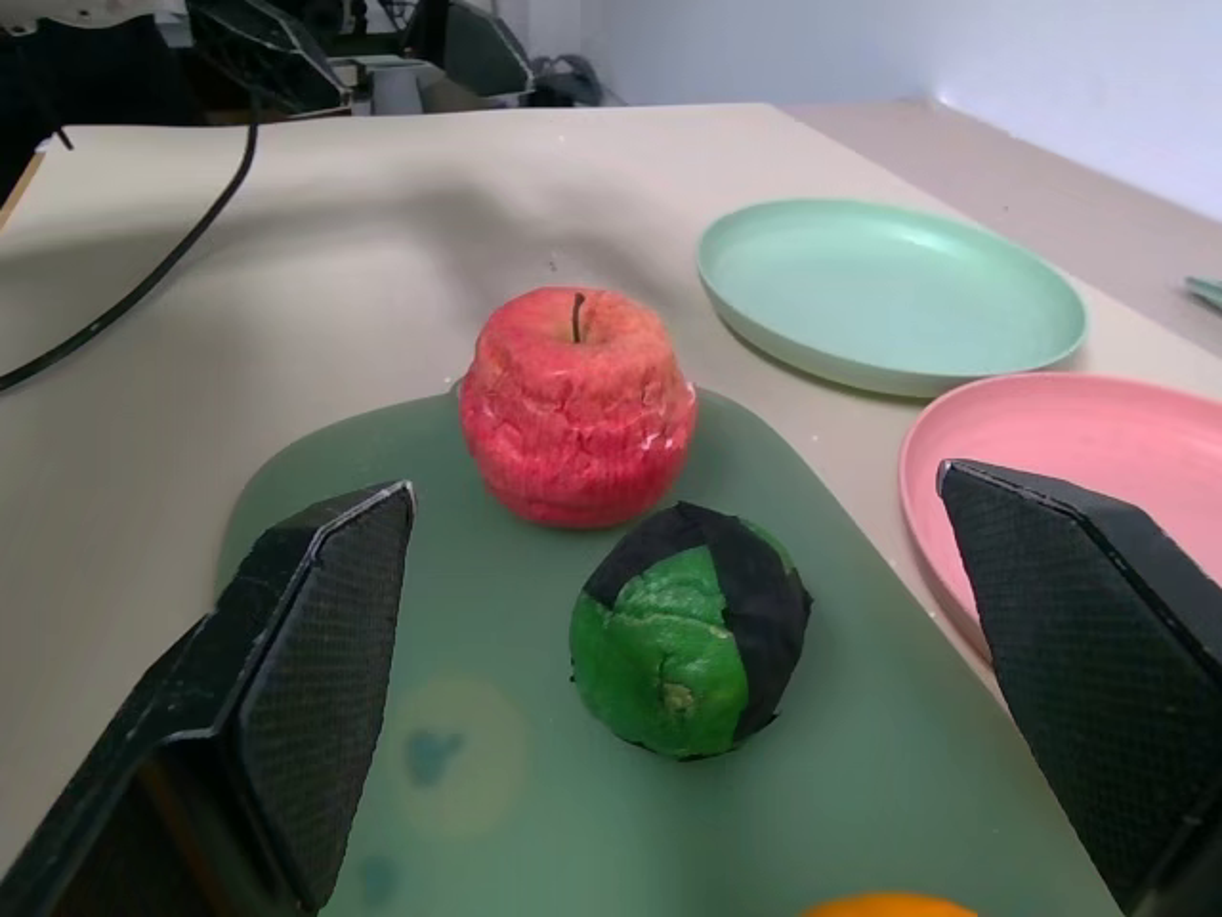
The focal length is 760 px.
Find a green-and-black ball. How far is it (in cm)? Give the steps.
Location: (694, 612)
Edge pixels: (639, 744), (735, 519)
Apparent size = √((735 − 639)² + (744 − 519)²) = 245 px
Real size ≈ 6.2 cm
Depth = focal length × real size / apparent size = 760 × 6.2 / 245 = 19.2 cm
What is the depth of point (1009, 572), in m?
0.086
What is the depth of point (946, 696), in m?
0.216
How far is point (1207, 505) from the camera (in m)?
0.290
